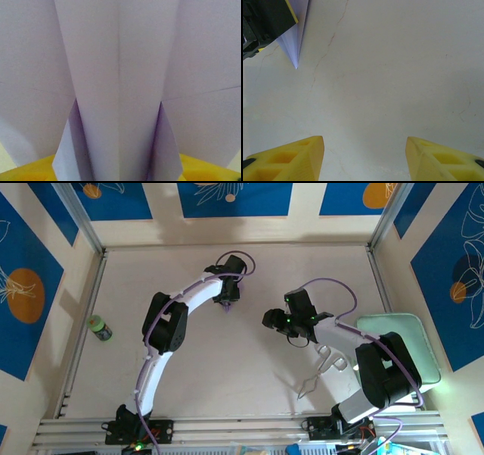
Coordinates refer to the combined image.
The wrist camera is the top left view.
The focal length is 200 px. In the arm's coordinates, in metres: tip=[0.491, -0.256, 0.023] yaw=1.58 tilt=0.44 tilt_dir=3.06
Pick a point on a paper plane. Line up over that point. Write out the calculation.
Paper plane: pixel (117, 63)
Spot straight below the gripper: (116, 159)
Error right in the picture ≈ 0.000 m
Error up in the picture ≈ 0.043 m
Picture right, in the arm's axes = (cos(yaw), sin(yaw)) = (cos(1.58), sin(1.58)) = (-0.009, 1.000)
Picture up, in the arm's axes = (-sin(yaw), cos(yaw)) = (-1.000, -0.009)
Move = error right × picture right + error up × picture up = 0.000 × (-0.009, 1.000) + 0.043 × (-1.000, -0.009) = (-0.043, 0.000) m
New position = tip + move = (0.491, -0.256) + (-0.043, 0.000) = (0.448, -0.256) m
Length of the move = √((-0.043)² + 0.000²) = 0.043 m
Already lined up (within 0.02 m)? 0.043 ≥ 0.02, so no
